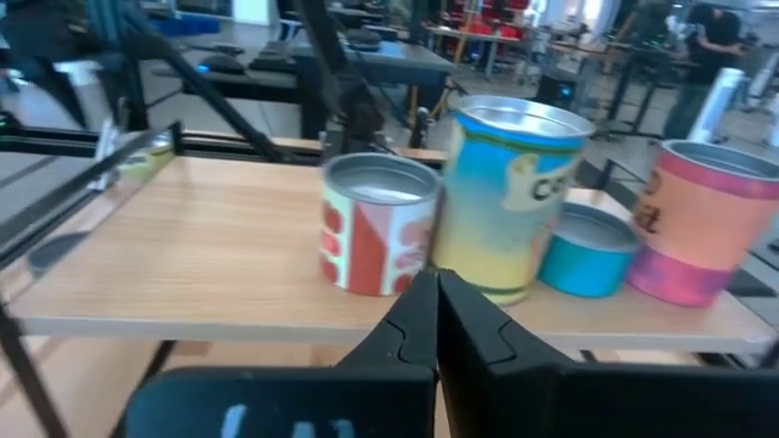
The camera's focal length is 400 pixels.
Fingertips: closer than 20 cm to the teal-labelled can located at (x=593, y=245)?
(1) No
(2) Yes
=> 2
How much farther forward along the gripper's axis is the pink can located at (x=710, y=200) than the fingertips?
(1) 21.8 cm
(2) 10.5 cm
=> 2
How big is the sideways gap from the hand to the pink can located at (x=710, y=200), and which way?
(1) right 15.8 cm
(2) left 15.8 cm
=> 1
